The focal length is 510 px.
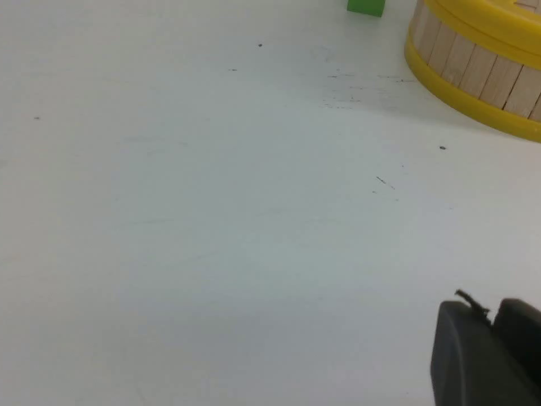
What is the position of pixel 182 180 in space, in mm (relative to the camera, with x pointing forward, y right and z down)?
(309, -53, -14)

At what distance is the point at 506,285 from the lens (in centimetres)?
27.0

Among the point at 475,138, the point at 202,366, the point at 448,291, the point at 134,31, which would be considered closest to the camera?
the point at 202,366

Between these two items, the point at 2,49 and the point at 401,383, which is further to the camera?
the point at 2,49

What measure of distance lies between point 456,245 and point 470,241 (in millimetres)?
10

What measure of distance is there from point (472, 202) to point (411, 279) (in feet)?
0.269

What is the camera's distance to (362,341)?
9.39 inches

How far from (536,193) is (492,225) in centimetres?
5.1

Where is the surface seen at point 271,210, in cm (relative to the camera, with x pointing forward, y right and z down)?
(29.7, 0.1, 0.4)

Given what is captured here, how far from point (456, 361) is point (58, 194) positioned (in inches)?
9.89

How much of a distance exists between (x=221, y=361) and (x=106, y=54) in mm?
281

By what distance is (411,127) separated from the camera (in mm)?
369

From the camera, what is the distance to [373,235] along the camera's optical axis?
0.946 feet

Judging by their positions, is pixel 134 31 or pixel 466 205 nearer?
pixel 466 205

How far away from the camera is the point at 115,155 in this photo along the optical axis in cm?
32.0

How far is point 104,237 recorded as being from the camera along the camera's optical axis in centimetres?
27.2

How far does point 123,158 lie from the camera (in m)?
0.319

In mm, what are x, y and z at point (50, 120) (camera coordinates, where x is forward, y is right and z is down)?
(340, -144, -54)

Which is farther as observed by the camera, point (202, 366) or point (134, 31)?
point (134, 31)

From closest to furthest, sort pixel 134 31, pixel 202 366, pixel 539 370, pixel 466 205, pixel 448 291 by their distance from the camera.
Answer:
pixel 539 370 < pixel 202 366 < pixel 448 291 < pixel 466 205 < pixel 134 31

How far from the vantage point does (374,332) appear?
0.243m

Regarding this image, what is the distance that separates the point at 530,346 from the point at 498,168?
0.275 metres

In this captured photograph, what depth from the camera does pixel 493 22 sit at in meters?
0.339
